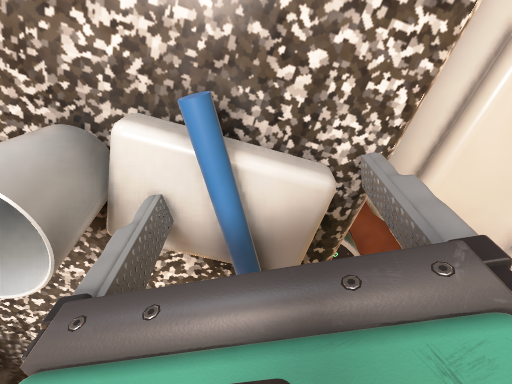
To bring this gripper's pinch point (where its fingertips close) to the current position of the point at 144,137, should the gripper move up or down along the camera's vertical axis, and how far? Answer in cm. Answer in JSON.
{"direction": "up", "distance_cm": 2.7}

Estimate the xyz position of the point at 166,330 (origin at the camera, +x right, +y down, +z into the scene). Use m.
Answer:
(-0.021, 0.033, 0.068)

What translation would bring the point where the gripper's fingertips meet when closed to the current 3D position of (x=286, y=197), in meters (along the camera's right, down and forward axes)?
(0.015, 0.004, 0.002)

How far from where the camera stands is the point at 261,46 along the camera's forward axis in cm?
15.6

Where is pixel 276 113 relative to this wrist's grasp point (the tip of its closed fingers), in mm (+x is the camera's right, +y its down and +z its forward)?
(9, -46, 9)

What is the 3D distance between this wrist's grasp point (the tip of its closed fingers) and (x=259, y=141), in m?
0.035

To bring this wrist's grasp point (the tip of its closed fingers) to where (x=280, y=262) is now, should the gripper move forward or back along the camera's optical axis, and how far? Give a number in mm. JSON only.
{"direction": "forward", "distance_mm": 26}

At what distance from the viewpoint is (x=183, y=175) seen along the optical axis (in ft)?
0.527

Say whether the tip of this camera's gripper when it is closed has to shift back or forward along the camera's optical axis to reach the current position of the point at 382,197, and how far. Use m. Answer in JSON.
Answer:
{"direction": "back", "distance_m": 0.036}

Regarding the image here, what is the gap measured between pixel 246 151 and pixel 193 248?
0.072m

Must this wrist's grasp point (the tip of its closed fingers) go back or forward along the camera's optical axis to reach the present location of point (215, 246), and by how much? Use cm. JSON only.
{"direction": "forward", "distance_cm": 2.0}

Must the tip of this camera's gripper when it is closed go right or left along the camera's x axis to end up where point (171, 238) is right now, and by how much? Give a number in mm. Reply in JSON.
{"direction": "left", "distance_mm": 56}

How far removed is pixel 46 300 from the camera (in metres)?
0.253

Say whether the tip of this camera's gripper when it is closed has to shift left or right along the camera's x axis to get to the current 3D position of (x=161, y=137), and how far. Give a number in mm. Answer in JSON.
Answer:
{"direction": "left", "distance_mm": 53}

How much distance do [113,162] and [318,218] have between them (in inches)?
4.75

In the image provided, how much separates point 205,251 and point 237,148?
71 mm

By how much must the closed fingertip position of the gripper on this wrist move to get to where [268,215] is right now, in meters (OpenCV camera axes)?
(0.004, 0.015, 0.008)

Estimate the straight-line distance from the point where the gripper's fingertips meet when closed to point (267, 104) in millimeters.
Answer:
51

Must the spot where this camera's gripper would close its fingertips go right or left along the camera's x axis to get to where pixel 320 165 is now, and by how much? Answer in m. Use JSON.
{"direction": "right", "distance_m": 0.036}

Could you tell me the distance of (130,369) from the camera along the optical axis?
0.061 metres
